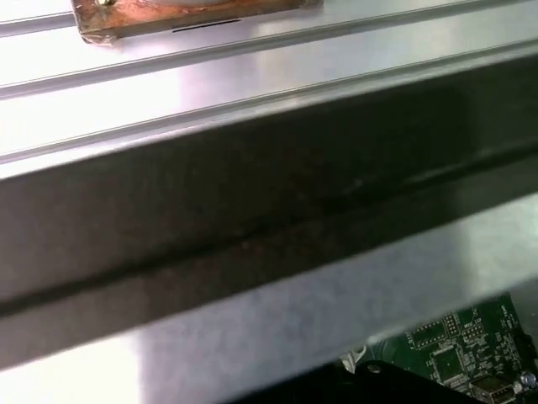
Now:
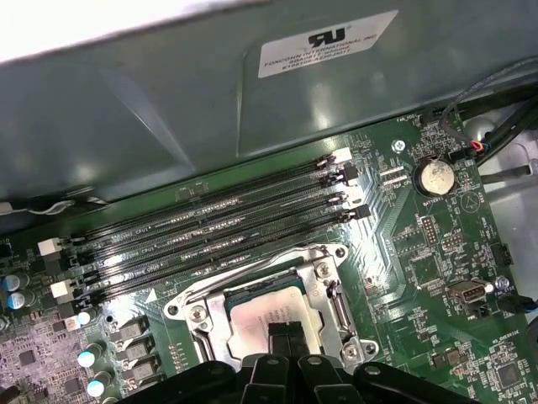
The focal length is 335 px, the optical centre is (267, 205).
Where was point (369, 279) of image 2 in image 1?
hidden
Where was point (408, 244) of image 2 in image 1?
[428, 336]
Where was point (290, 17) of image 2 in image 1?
moved
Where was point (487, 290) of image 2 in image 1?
[516, 391]
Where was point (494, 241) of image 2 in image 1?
[516, 332]
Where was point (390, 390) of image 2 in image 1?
on the gripper
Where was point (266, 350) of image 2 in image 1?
out of view
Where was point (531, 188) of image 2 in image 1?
out of view
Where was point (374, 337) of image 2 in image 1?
out of view
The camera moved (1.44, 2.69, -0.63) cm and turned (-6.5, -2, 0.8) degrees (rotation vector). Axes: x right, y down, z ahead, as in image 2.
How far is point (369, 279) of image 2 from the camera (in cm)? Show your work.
In image 1: hidden, so can't triangulate
Estimated depth ~ 18.5 cm
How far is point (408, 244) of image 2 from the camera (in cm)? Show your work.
In image 1: (428, 336)
Lens distortion: small
With the camera's turn undone = (428, 336) rotated by (6.5, 2, -0.8) degrees = (438, 293)
Parallax in y = 293 - 244 = 49 px
Pixels from centre = 293 - 205 = 88 px
Depth = (focal length * move down - pixels from centre * move ahead) / parallax = (335 * 2.69 - 88 * (-0.63)) / 49 = (901.15 - (-55.44)) / 49 = 956.59 / 49 = 19.5 cm
